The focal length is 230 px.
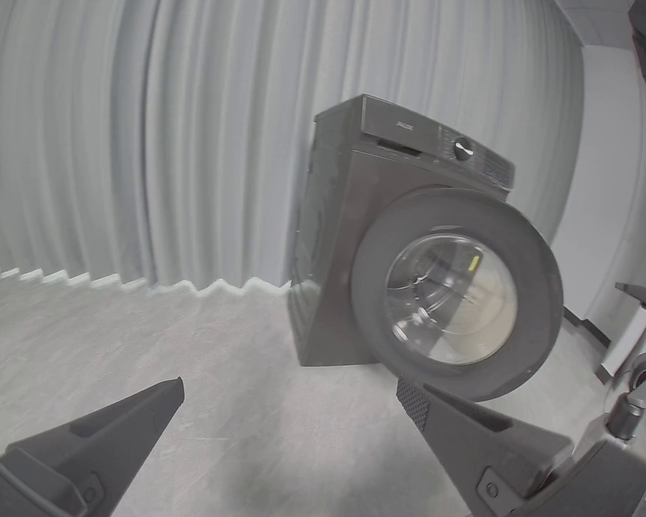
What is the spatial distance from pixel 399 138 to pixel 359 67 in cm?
64.0

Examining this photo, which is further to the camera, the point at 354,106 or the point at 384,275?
the point at 384,275

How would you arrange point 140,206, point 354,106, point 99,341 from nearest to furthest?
point 354,106 < point 99,341 < point 140,206

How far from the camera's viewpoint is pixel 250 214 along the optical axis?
3.226ft

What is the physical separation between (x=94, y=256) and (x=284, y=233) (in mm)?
959

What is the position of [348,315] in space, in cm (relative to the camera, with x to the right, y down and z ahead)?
(7.9, 17.3, 69.0)

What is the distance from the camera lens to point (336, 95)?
2.736ft

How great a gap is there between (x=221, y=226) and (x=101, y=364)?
0.752 metres

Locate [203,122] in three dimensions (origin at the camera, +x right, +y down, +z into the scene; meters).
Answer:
(-0.447, -0.544, 0.738)

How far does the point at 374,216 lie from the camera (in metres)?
0.560

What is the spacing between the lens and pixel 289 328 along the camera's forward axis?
948mm

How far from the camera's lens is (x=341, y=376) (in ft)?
2.563

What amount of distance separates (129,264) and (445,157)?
1.302 m

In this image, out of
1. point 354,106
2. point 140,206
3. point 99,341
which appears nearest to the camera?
point 354,106

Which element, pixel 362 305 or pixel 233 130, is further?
pixel 233 130

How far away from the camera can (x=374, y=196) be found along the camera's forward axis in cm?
53.4

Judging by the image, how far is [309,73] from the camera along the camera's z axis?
0.765m

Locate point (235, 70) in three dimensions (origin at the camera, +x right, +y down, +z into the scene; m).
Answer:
(-0.305, -0.733, 0.689)

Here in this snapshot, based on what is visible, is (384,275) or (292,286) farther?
(292,286)

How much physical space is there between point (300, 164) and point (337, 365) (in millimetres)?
805

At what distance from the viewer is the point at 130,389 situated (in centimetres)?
48.6

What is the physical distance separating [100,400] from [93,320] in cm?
41.3

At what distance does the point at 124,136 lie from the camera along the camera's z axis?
629 mm
